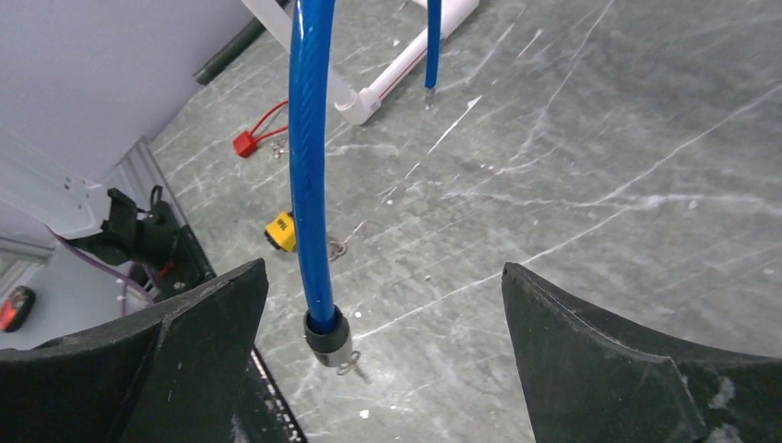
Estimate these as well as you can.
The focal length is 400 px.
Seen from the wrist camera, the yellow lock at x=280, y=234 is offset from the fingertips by fifteen centimetres to the left.
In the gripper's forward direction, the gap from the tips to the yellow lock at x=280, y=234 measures twenty-four centimetres.
